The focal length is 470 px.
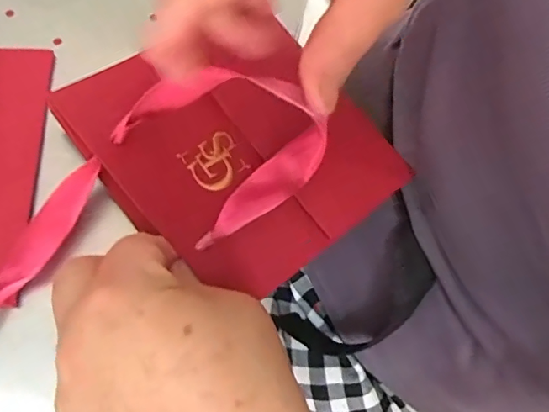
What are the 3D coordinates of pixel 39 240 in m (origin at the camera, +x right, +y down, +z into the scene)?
(-0.109, 0.016, 0.212)

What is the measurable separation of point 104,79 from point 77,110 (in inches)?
0.88

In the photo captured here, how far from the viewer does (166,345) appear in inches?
5.49

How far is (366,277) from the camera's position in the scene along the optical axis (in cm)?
30.3

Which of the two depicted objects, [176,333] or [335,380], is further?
[335,380]

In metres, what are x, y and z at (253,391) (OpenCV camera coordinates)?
(-0.006, 0.053, 0.135)

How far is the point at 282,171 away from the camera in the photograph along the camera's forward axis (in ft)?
0.742

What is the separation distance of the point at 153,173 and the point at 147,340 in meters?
0.107

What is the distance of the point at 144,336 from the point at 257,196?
0.322 feet

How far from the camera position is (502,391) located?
28.6 cm

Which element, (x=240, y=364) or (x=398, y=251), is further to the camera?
(x=398, y=251)

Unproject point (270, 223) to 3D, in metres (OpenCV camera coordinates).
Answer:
(-0.002, 0.008, 0.225)

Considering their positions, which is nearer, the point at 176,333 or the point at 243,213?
the point at 176,333

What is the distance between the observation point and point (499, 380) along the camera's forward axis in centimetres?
28.2

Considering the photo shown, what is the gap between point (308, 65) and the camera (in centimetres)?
18.7

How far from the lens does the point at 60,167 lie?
23.7 cm

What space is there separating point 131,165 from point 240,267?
0.072 metres

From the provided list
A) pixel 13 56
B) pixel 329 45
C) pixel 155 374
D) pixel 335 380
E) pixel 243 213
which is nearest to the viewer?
pixel 155 374

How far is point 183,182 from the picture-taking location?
23.5 cm

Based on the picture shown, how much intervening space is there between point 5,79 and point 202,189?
0.401 feet

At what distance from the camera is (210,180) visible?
24.1 cm

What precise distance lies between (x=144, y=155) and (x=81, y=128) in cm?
3.2

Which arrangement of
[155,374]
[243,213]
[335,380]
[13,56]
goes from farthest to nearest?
[335,380], [13,56], [243,213], [155,374]
